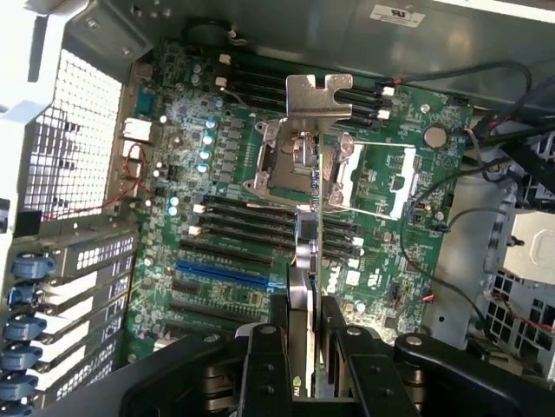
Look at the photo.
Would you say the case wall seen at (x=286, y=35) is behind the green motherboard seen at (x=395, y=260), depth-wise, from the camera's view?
no

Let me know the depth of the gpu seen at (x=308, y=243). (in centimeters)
The camera is 14.9 cm from the gpu seen at (x=308, y=243).

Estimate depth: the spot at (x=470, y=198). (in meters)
Looks like 0.327 m.

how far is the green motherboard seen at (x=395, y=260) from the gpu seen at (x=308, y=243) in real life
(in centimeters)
Looks like 20.2 cm.

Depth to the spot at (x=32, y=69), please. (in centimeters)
Its depth is about 18.8 cm.

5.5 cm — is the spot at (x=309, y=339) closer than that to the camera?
no

